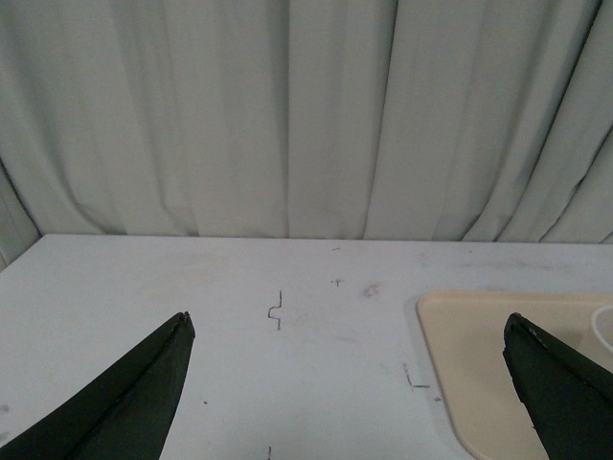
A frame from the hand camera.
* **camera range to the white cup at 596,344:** 13.4 in
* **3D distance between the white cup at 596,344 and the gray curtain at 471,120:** 11.5 in
